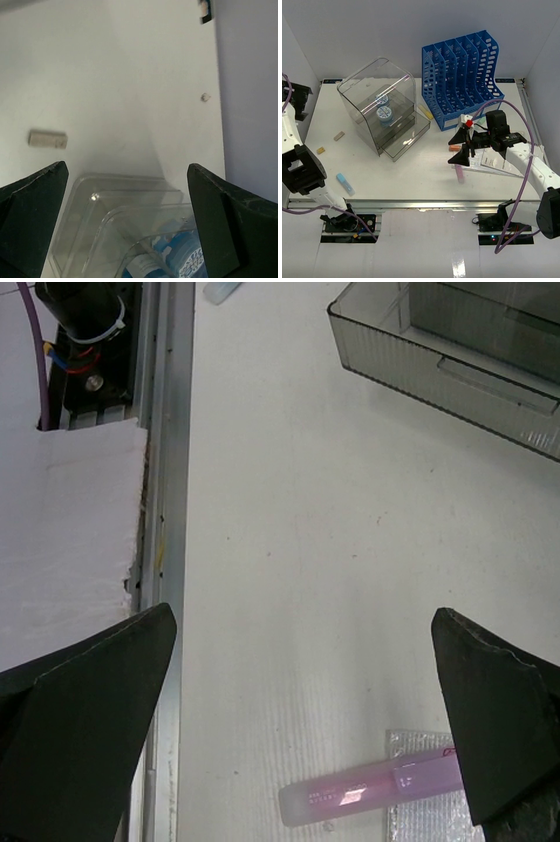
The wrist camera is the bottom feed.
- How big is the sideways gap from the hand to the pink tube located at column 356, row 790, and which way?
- 2.7 centimetres right, more or less.
